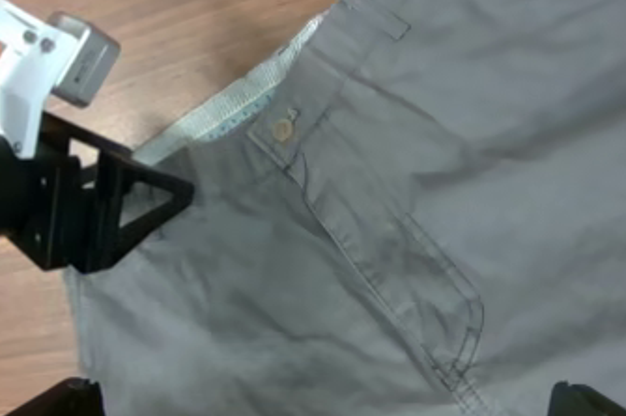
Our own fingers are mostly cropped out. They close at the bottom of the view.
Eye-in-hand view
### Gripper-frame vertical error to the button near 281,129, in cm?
Move the gripper 5.8 centimeters down.

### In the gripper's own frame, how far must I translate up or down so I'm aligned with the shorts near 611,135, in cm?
Shift 3.7 centimeters down.

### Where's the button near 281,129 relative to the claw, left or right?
Should be left.

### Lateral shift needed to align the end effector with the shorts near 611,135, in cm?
15.3 centimeters right or so.

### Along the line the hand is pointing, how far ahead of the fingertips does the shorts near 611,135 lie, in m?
Something like 0.237 meters.

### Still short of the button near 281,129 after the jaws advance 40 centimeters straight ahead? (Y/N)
N.

